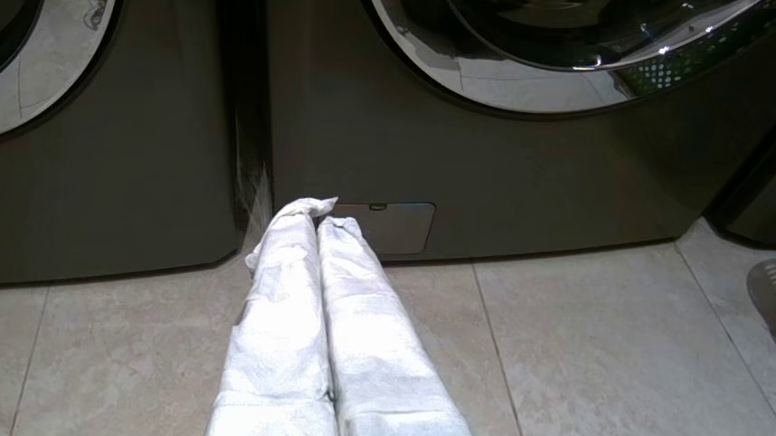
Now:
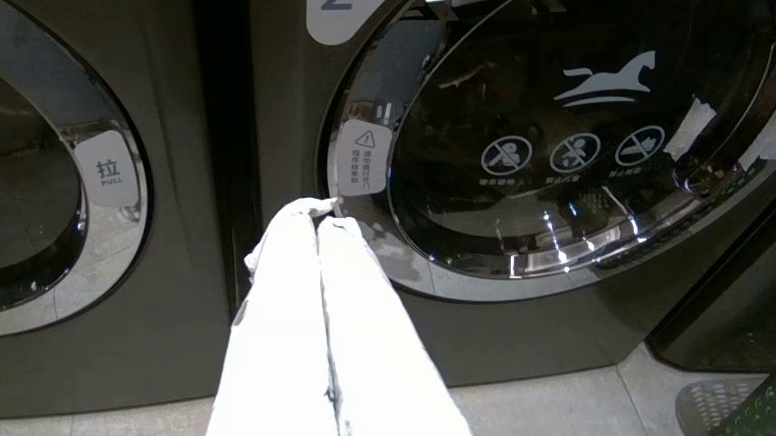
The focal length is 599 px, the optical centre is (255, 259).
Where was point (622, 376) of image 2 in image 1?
[682, 253]
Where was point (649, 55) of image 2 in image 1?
out of view
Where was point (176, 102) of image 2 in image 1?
out of view
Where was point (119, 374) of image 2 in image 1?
[99, 221]
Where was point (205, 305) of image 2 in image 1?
[198, 117]
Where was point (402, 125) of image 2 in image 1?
out of view
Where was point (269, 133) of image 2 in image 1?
out of view
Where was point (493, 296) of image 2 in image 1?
[544, 102]
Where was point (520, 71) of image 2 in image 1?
out of view
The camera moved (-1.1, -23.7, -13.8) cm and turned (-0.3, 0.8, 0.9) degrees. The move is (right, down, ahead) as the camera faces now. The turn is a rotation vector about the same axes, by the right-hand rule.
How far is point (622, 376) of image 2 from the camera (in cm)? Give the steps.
Same point in image 1: (682, 253)
Lens distortion: small
Without the rotation = (682, 253) rotated by (0.3, -0.8, -0.9) degrees = (669, 243)
Shift in y = 243 - 376 = -133 px
Pixels from centre = 243 - 259 = -16 px
Depth = (focal length * move down - pixels from centre * move ahead) / shift = (599 * (-23.7) - (-16) * (-13.8)) / (-133) = (-14196.3 - 220.8) / (-133) = -14417.1 / (-133) = 108.4 cm
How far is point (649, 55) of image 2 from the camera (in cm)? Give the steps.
Same point in image 1: out of view, so can't triangulate
Estimated depth ~ 55.9 cm
